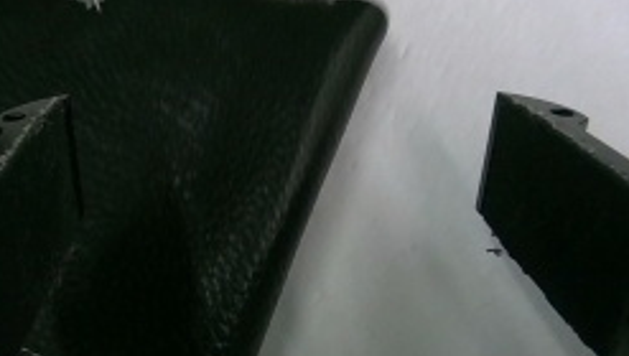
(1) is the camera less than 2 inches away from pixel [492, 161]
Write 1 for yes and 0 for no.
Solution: 0
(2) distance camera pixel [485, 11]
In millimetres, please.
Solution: Estimated at 135 millimetres.
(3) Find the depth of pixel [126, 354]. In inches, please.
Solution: 3.8 inches.
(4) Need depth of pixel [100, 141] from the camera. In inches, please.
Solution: Close to 4.4 inches.
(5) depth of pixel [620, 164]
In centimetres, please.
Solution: The camera is 8.1 centimetres from pixel [620, 164].
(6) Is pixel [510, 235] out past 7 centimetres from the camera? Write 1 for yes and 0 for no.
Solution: 1
